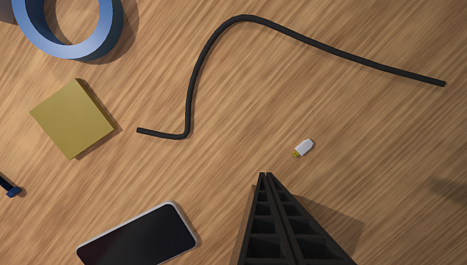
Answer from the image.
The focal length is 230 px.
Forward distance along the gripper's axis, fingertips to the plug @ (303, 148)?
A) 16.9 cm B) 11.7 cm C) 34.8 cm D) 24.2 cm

A)

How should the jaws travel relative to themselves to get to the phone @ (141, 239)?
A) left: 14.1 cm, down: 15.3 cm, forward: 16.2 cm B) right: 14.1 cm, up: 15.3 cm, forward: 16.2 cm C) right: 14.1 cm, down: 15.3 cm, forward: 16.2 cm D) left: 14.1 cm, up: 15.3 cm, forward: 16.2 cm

A)

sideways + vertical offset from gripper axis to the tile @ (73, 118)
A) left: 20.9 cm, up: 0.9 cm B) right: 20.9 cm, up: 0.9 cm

A)

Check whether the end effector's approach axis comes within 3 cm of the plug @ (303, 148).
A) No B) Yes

A)

